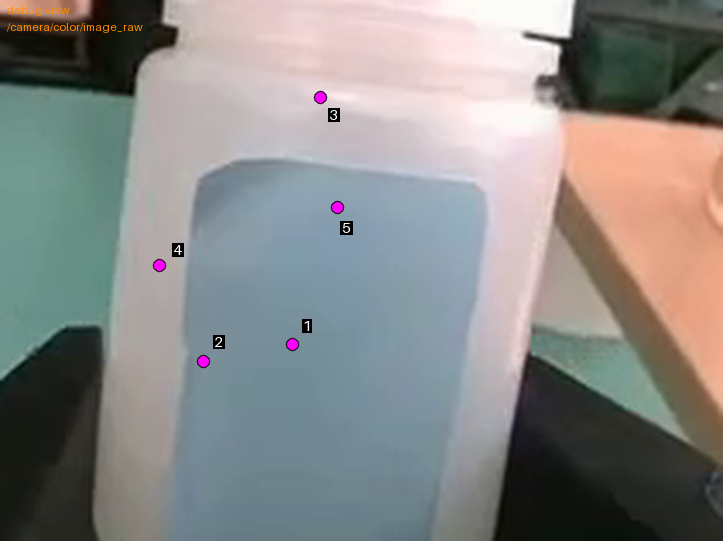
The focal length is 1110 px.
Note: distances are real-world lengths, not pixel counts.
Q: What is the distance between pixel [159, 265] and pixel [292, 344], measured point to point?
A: 12 millimeters.
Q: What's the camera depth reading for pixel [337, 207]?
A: 77 millimeters.
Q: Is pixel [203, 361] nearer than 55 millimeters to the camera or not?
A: No.
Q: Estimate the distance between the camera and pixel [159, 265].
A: 81 millimeters.
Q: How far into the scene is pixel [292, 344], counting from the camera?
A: 79 millimeters.
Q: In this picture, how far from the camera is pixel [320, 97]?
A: 75 millimeters.
